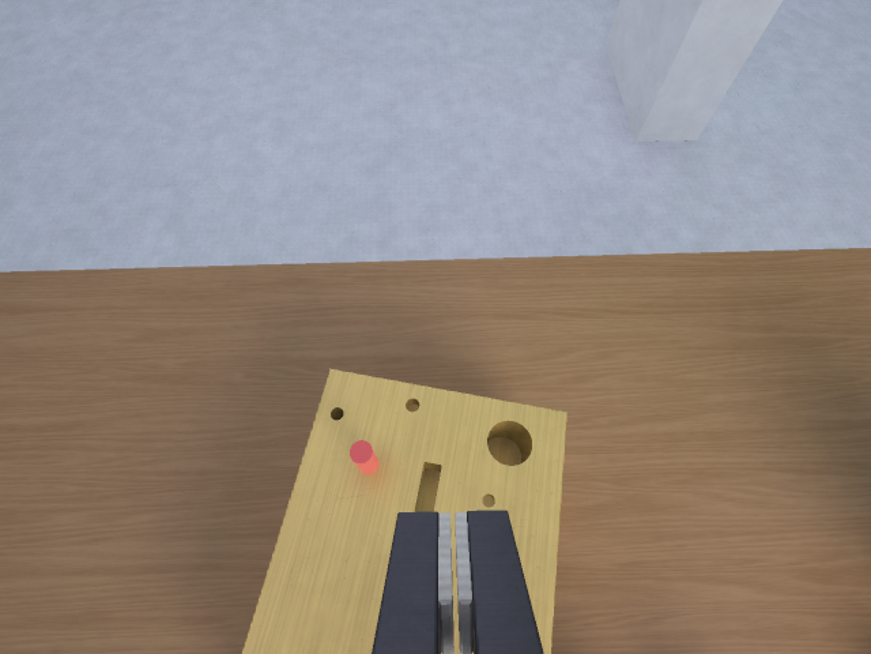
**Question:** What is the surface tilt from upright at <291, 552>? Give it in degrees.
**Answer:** Around 90 deg.

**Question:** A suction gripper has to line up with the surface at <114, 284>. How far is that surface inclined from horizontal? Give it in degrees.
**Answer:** Around 0 deg.

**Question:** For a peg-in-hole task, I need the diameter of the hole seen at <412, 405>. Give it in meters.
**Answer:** Around 0.007 m.

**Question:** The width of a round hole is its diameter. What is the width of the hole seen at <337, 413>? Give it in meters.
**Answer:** Around 0.006 m.

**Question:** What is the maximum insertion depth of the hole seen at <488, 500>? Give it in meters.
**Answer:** Around 0.005 m.

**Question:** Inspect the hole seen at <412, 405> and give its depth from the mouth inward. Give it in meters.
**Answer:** Around 0.009 m.

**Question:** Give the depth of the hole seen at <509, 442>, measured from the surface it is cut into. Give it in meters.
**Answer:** Around 0.032 m.

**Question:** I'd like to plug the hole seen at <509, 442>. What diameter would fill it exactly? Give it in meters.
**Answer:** Around 0.021 m.

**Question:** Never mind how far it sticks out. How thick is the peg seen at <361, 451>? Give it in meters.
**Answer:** Around 0.010 m.

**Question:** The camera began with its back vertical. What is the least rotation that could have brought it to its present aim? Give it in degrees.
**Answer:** Around 63 deg.

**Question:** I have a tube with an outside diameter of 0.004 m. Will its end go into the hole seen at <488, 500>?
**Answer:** Yes.

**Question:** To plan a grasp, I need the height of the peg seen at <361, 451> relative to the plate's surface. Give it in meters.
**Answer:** Around 0.025 m.

